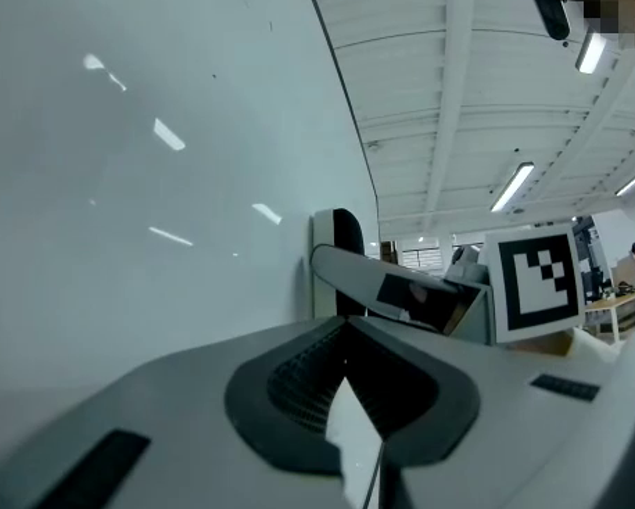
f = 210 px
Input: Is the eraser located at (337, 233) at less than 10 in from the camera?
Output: yes
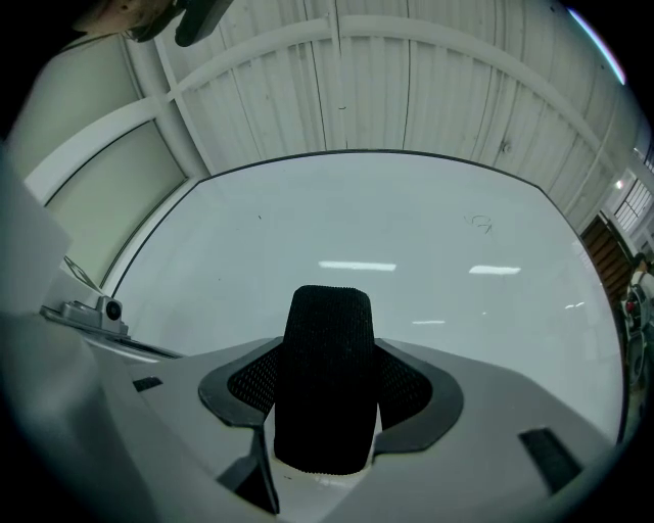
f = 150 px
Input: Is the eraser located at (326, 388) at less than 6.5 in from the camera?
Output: yes
